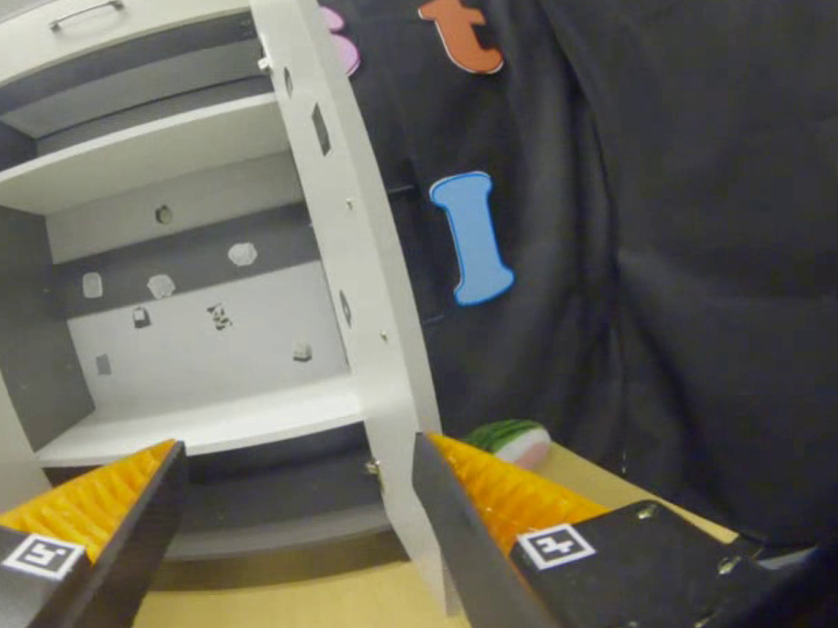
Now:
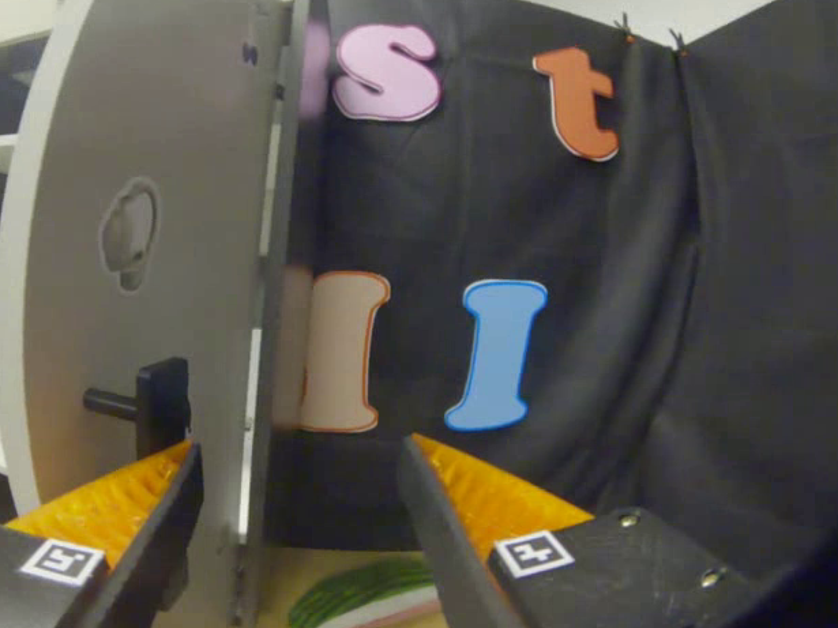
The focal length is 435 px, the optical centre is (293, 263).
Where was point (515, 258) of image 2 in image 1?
[457, 158]
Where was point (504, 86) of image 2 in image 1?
[403, 35]
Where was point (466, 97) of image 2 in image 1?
[378, 50]
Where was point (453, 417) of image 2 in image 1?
[460, 294]
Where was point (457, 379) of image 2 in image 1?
[450, 263]
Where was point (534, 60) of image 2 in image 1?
[419, 11]
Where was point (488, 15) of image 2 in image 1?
out of view
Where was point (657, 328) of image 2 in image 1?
[587, 185]
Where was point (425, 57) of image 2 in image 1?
[338, 28]
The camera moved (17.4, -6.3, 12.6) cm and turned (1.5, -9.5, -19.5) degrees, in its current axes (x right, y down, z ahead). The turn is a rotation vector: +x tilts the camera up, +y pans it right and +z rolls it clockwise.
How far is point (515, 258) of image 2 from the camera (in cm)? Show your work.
In image 1: (457, 158)
Lens distortion: too large to triangulate
Estimated depth ≈ 67.2 cm
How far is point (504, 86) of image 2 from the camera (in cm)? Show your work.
In image 1: (403, 35)
Lens distortion: too large to triangulate
Estimated depth ≈ 67.3 cm
